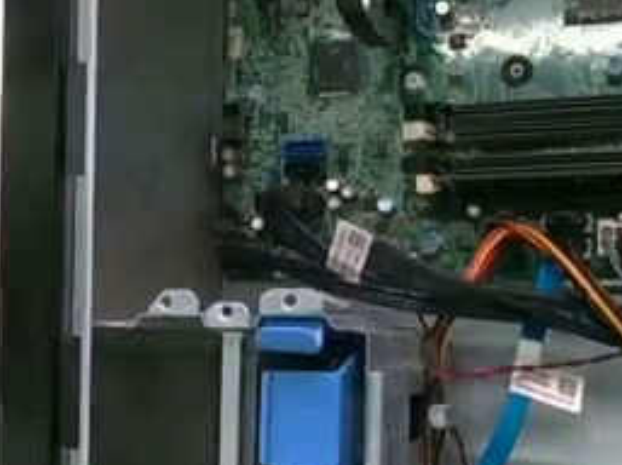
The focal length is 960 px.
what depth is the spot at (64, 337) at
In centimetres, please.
Roughly 26.2 centimeters.
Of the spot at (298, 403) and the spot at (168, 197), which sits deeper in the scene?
The spot at (168, 197).
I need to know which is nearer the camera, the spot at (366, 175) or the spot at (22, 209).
The spot at (22, 209).
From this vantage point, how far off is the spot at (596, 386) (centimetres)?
Roughly 38.4 centimeters.
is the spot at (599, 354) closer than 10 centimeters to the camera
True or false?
False.
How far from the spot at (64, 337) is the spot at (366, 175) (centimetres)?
Roughly 17.3 centimeters.
